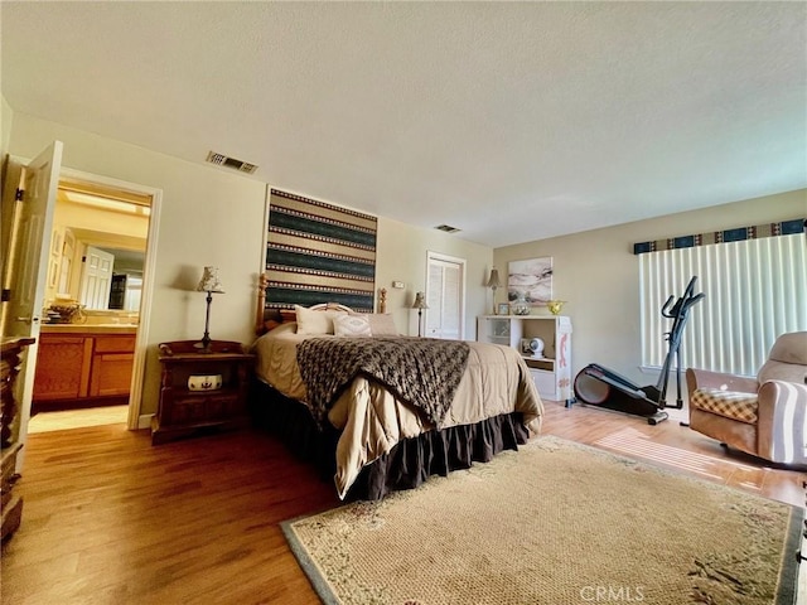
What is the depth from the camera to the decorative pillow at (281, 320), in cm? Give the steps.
Edges: (263, 324), (295, 313)
Real size across the view: about 37.9 cm
Apparent size = sqrt((295 - 263)^2 + (324 - 313)^2) = 34 px
Focal length: about 320 px
Depth = focal length * real size / apparent size = 320 * 37.9 / 34 = 356.7 cm
